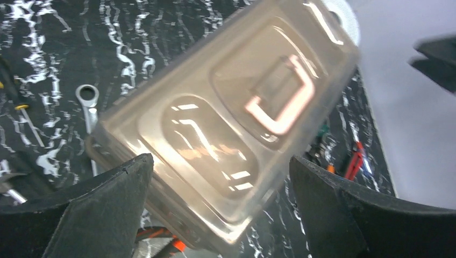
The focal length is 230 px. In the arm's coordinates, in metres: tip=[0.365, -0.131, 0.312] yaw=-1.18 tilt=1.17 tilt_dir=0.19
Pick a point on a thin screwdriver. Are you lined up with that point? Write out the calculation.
Thin screwdriver: at (16, 95)
Where the gripper would land, going straight down: (178, 169)
Offset right in the image ≈ -0.205 m
Offset up in the image ≈ 0.118 m
Image right, in the arm's axes = (cos(yaw), sin(yaw)) = (cos(-1.18), sin(-1.18)) = (0.381, -0.925)
Image up, in the arm's axes = (-sin(yaw), cos(yaw)) = (0.925, 0.381)
Move = offset right × image right + offset up × image up = -0.205 × (0.381, -0.925) + 0.118 × (0.925, 0.381) = (0.031, 0.235) m
New position = tip + move = (0.365, -0.131) + (0.031, 0.235) = (0.396, 0.104) m
Distance to move = √(0.031² + 0.235²) = 0.237 m
Lined up (within 0.02 m)? 0.237 ≥ 0.02, so no
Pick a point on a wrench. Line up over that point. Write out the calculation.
Wrench: at (87, 103)
Where the gripper would land, going straight down: (178, 169)
Offset right in the image ≈ -0.108 m
Offset up in the image ≈ 0.118 m
Image right, in the arm's axes = (cos(yaw), sin(yaw)) = (cos(-1.18), sin(-1.18)) = (0.381, -0.925)
Image up, in the arm's axes = (-sin(yaw), cos(yaw)) = (0.925, 0.381)
Move = offset right × image right + offset up × image up = -0.108 × (0.381, -0.925) + 0.118 × (0.925, 0.381) = (0.068, 0.145) m
New position = tip + move = (0.365, -0.131) + (0.068, 0.145) = (0.433, 0.014) m
Distance to move = √(0.068² + 0.145²) = 0.160 m
Lined up before the move (within 0.02 m)? 0.160 ≥ 0.02, so no
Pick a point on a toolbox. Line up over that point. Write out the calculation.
Toolbox: at (227, 113)
Where the gripper would land, going straight down: (178, 169)
Offset right in the image ≈ 0.051 m
Offset up in the image ≈ 0.066 m
Image right, in the arm's axes = (cos(yaw), sin(yaw)) = (cos(-1.18), sin(-1.18)) = (0.381, -0.925)
Image up, in the arm's axes = (-sin(yaw), cos(yaw)) = (0.925, 0.381)
Move = offset right × image right + offset up × image up = 0.051 × (0.381, -0.925) + 0.066 × (0.925, 0.381) = (0.080, -0.022) m
New position = tip + move = (0.365, -0.131) + (0.080, -0.022) = (0.445, -0.153) m
Distance to move = √(0.080² + (-0.022)²) = 0.083 m
Lined up before the move (within 0.02 m)? 0.083 ≥ 0.02, so no
